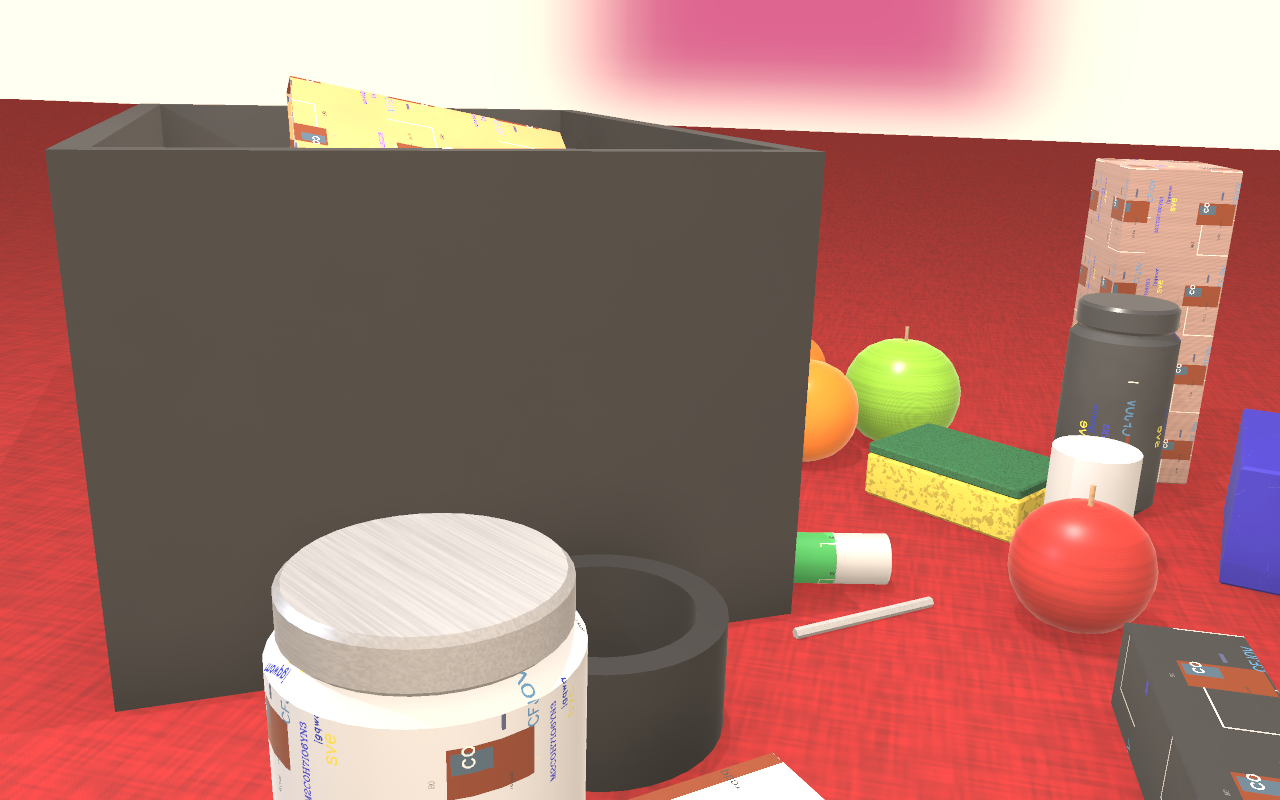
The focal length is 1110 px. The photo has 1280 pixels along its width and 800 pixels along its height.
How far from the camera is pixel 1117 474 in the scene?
0.565 meters

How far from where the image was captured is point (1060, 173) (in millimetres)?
3082

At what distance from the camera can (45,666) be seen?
0.473 metres

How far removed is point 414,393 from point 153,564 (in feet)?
0.394

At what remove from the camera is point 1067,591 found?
0.501m

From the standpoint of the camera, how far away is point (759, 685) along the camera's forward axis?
475 mm

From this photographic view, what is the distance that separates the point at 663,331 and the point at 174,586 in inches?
8.76

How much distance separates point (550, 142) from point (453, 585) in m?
0.521

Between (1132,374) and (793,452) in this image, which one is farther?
(1132,374)

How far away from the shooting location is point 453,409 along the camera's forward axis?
1.485ft

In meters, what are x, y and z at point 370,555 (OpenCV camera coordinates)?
(-0.069, 0.040, 0.284)

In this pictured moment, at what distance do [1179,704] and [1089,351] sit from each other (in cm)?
29.5

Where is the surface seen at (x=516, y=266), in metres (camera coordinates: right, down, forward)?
(-0.050, -0.054, 0.444)

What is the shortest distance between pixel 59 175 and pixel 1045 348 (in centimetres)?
92.0

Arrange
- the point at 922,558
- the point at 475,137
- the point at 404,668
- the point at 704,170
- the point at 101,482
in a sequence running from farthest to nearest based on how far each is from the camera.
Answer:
the point at 475,137
the point at 922,558
the point at 704,170
the point at 101,482
the point at 404,668

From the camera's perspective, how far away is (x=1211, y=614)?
0.550 m

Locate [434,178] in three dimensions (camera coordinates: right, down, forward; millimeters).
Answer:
(-79, -85, 424)

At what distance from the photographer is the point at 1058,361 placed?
3.389 ft

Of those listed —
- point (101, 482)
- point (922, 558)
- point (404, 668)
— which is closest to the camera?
point (404, 668)

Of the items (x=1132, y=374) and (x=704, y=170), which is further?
(x=1132, y=374)

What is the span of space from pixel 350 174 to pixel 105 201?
0.085 metres

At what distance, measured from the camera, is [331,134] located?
2.128 feet

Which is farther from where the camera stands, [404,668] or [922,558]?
[922,558]
